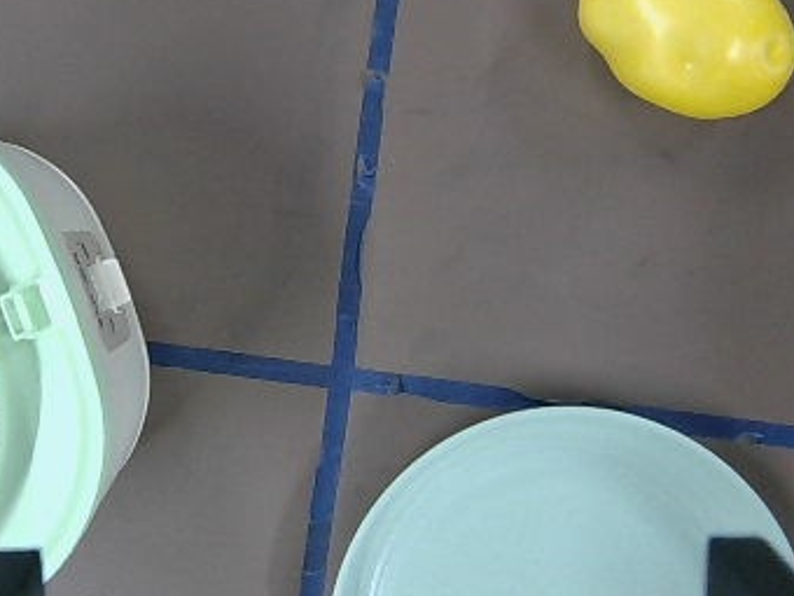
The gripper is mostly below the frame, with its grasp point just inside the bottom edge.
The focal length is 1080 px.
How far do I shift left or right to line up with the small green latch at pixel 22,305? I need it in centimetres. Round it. left: 9 centimetres
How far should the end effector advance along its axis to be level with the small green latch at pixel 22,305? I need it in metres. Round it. 0.16 metres
